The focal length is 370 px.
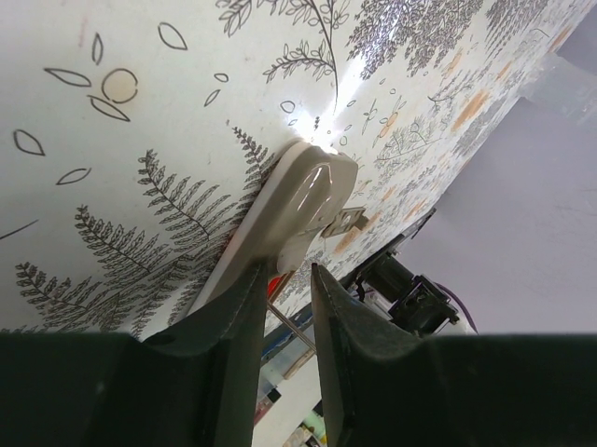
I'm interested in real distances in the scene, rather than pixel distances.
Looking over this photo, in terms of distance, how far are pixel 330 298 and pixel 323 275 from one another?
2.3 cm

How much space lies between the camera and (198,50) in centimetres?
7.8

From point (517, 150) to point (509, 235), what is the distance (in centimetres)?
17.2

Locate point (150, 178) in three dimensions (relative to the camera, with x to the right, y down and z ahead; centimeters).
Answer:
(-3.6, -1.2, 9.3)

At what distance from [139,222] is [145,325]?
0.06m

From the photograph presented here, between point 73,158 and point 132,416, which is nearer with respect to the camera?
point 132,416

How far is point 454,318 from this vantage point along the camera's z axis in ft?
1.73

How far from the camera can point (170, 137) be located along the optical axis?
0.291 feet

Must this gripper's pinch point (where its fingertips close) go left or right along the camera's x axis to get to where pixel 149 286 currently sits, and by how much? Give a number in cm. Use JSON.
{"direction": "left", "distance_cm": 4.8}

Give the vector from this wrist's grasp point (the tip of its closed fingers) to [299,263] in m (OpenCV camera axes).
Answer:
(0.006, 0.000, 0.030)

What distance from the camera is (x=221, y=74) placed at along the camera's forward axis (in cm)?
8.7

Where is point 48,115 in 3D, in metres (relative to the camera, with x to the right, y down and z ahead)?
(-0.043, -0.020, 0.064)

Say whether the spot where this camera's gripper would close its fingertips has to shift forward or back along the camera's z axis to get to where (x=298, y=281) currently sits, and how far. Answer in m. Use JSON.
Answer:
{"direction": "forward", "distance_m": 0.149}

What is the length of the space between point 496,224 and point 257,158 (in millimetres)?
763

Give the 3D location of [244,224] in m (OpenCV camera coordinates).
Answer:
(-0.018, -0.001, 0.144)

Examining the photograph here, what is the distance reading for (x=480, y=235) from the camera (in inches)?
30.52

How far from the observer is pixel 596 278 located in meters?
0.68

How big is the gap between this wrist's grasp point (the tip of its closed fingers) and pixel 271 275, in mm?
17

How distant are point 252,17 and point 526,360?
0.08 m

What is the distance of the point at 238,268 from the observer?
14.8 centimetres

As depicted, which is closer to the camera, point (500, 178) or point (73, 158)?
point (73, 158)

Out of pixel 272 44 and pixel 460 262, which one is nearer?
pixel 272 44

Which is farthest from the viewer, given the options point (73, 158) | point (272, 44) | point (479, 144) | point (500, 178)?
point (500, 178)

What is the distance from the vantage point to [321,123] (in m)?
0.14

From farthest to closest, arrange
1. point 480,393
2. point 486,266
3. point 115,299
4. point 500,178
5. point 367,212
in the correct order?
point 486,266 > point 500,178 > point 367,212 > point 115,299 > point 480,393

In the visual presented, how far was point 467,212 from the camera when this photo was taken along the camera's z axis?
0.78 meters

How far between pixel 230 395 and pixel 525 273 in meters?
0.84
